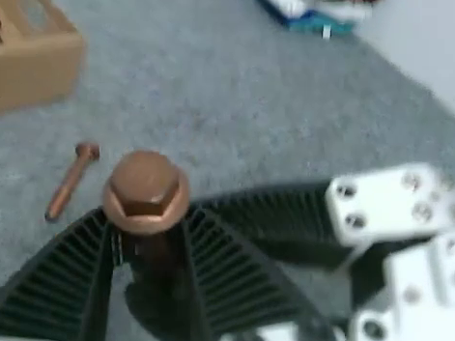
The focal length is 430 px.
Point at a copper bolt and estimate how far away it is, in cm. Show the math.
Pixel: (147, 187)
Endpoints: (112, 173), (183, 218)
Size in pixels = √((183 − 112)² + (218 − 173)²) = 84 px
Physical size ≈ 2.2 cm
Depth = focal length × physical size / size in pixels = 430 × 2.2 / 84 = 11.3 cm
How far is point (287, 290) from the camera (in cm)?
8.3
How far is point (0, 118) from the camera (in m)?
0.356
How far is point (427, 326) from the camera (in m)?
0.101
